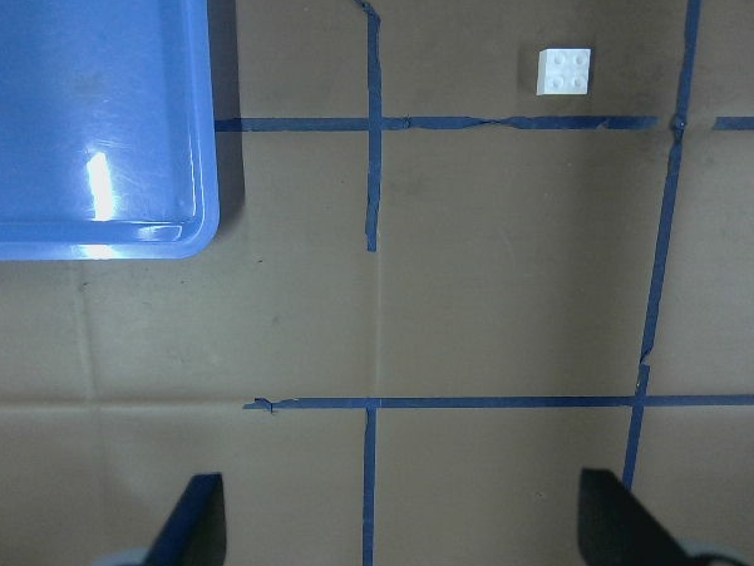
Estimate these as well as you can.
[request] Would the blue tray at (83, 142) sit on the right once the photo is rotated through 180 degrees?
[reply] yes
[request] Between the blue tray at (83, 142) and the image centre, which has the larger pixel x-coordinate, the object or the centre?
[reply] the centre
